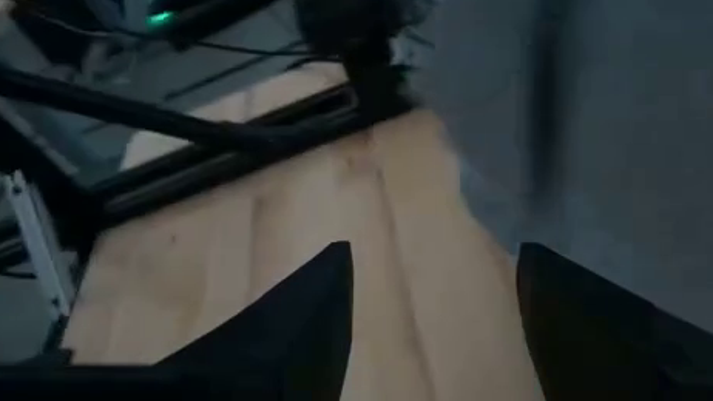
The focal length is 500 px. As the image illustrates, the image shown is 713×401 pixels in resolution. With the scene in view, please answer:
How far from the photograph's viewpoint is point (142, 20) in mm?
812

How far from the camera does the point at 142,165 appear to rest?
0.610 meters

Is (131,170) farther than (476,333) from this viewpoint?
Yes

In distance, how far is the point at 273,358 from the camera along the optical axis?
0.061 m

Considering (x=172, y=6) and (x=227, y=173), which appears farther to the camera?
(x=172, y=6)

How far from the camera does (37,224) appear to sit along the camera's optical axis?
52.3 cm

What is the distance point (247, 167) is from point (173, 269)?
12.9 centimetres

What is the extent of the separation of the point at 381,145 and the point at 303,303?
43.7cm

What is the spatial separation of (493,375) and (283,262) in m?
0.209

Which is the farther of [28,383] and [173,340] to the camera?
[173,340]

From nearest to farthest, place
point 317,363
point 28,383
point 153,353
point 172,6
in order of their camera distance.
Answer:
point 28,383
point 317,363
point 153,353
point 172,6

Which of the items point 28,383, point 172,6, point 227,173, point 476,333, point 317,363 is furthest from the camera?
point 172,6

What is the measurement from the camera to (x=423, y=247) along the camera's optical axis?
1.326 feet

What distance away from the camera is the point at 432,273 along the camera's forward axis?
0.384m

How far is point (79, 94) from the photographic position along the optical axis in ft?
1.566

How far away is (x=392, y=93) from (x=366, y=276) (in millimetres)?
203

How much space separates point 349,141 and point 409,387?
0.273 m

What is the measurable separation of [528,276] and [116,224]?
1.888 ft

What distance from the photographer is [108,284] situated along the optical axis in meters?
0.522

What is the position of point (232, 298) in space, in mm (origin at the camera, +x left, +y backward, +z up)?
(106, -446, -84)

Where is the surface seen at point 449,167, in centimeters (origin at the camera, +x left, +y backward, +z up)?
(-8.5, -45.2, 3.0)

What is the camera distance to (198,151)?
0.583 m

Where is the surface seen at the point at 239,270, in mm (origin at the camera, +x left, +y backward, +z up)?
(104, -466, -63)
